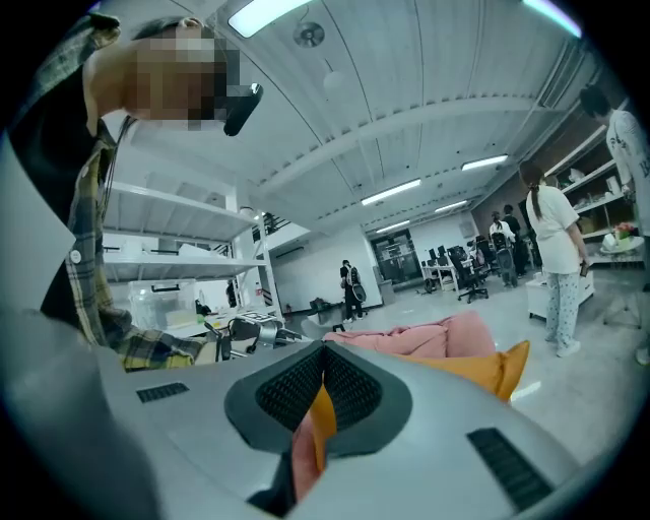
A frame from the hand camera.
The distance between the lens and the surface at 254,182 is 2.16 meters.
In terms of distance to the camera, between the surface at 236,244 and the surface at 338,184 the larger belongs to the surface at 338,184.
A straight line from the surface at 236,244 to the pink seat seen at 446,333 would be 2.00 meters long.
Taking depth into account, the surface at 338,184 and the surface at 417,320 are 3.08 meters apart.
